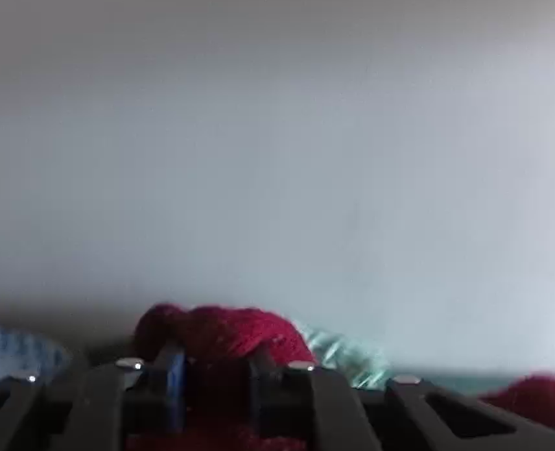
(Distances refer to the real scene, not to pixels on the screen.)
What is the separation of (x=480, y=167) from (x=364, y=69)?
19.0 centimetres

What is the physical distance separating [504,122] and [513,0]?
152 mm

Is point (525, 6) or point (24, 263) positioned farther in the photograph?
point (24, 263)

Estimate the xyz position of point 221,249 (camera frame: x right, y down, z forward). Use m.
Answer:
(-0.075, 0.032, 0.645)

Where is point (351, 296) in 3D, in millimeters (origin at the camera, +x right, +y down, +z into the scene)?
(101, 95, 652)

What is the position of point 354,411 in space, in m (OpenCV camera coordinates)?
(0.015, 0.034, 0.084)

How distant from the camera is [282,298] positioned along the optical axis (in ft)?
2.167

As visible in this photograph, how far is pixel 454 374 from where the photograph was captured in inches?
26.79

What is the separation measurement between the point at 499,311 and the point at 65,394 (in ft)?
2.202

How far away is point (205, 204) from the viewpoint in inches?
24.69

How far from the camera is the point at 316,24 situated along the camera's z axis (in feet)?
1.735

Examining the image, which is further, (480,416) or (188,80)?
(188,80)

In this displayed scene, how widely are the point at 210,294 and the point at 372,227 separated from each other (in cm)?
24.1

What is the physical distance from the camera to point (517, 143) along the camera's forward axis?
555mm

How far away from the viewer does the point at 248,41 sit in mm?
546

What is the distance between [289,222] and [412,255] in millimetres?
169

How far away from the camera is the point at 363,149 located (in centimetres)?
58.5

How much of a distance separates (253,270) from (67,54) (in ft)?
1.257

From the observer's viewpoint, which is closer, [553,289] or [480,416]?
[480,416]

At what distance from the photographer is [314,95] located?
565 mm

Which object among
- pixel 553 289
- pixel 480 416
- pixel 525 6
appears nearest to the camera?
pixel 480 416

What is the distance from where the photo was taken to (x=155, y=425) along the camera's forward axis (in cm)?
9.3

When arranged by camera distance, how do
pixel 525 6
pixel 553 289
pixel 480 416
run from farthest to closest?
pixel 553 289
pixel 525 6
pixel 480 416
